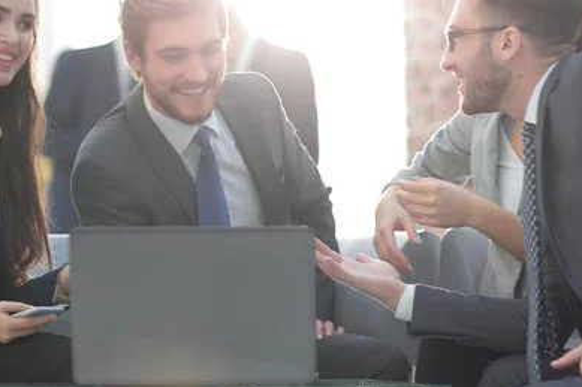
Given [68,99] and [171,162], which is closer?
[171,162]

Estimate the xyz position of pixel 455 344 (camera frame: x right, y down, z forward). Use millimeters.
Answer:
(323, 297, 2751)

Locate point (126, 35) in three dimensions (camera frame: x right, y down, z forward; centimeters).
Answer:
(-35, -33, 293)

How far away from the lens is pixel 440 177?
321 centimetres

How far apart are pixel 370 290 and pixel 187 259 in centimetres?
61

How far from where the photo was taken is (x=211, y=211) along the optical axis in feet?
9.33

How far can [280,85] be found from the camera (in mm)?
3838

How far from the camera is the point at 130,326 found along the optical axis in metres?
2.02

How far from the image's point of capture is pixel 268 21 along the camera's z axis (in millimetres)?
5977

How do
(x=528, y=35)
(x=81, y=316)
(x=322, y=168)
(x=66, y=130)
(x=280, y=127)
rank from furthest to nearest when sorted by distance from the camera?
(x=322, y=168), (x=66, y=130), (x=280, y=127), (x=528, y=35), (x=81, y=316)

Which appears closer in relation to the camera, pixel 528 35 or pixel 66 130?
pixel 528 35

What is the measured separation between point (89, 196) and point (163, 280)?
0.86 meters

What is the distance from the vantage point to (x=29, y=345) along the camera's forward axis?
2.55 m

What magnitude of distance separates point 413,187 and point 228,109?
1.79 ft

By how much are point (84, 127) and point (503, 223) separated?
158 centimetres

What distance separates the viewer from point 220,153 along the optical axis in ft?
9.82

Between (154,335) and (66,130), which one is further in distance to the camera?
(66,130)

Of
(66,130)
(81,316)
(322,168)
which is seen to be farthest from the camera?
(322,168)

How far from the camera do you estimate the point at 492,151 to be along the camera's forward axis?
294cm

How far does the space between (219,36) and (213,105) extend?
145 millimetres

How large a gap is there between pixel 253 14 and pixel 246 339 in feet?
13.3

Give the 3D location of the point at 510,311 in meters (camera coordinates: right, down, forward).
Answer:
(0.41, 0.22, 2.65)

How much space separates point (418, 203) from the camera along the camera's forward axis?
2.69m
